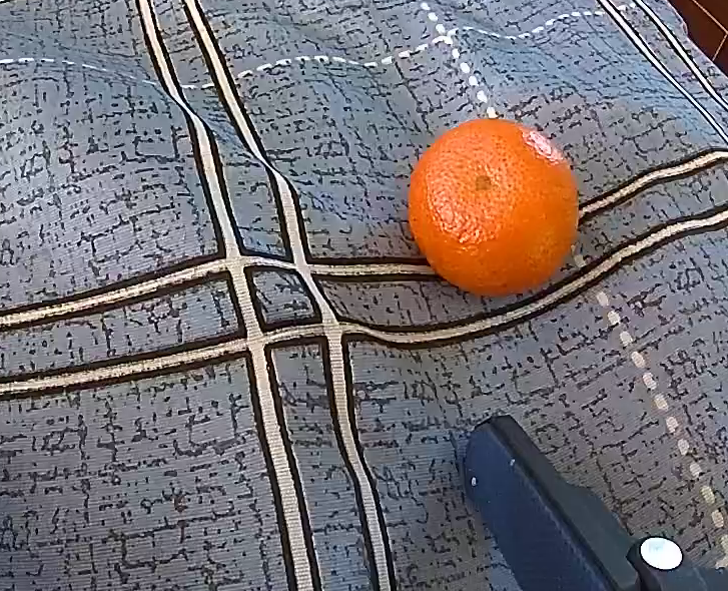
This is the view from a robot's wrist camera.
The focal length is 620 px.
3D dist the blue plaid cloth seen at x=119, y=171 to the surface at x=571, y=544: 108 mm
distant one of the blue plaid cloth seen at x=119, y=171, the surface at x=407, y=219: the surface at x=407, y=219
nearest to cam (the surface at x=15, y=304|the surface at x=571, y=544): the surface at x=571, y=544
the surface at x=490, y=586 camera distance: 100 mm
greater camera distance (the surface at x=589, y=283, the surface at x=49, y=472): the surface at x=589, y=283
